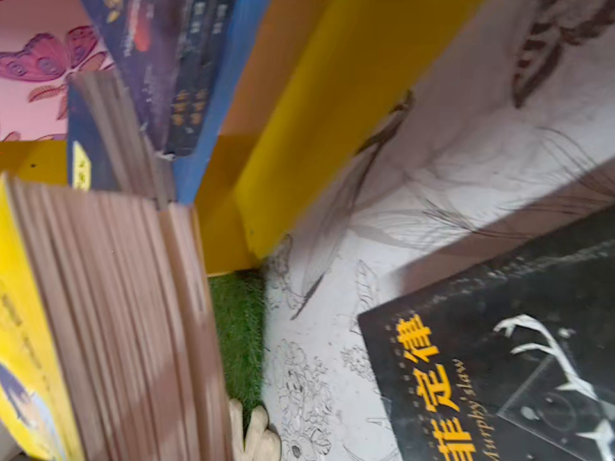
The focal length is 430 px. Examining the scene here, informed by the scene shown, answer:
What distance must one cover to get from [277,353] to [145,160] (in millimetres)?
297

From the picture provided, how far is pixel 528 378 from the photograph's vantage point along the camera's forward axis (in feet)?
0.76

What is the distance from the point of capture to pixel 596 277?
201 mm

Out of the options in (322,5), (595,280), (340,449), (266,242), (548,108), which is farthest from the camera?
(266,242)

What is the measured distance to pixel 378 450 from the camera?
0.39 meters

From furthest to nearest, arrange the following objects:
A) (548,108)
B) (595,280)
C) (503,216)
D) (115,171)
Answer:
(115,171), (503,216), (548,108), (595,280)

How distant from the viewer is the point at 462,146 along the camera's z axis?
0.30 metres

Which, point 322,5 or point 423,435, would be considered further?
point 322,5

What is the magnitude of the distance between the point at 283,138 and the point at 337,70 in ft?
0.36

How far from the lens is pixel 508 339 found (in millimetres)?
237

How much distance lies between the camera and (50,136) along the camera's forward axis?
732 mm

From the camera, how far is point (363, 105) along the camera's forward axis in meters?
0.36

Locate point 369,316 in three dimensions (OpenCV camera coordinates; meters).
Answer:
(0.042, 0.059, 0.321)

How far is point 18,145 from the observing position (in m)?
0.51

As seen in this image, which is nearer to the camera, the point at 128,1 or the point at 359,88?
the point at 128,1

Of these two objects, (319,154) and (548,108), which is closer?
(548,108)

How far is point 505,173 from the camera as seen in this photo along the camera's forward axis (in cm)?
27.5

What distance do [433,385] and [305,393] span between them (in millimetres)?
238

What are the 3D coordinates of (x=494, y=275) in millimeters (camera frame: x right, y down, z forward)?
(91, 23, 240)

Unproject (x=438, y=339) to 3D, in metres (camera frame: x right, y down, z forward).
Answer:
(0.075, 0.063, 0.274)

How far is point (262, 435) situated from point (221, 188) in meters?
0.33

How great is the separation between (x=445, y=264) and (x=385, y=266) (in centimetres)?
5.8

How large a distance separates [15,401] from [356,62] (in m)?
0.32
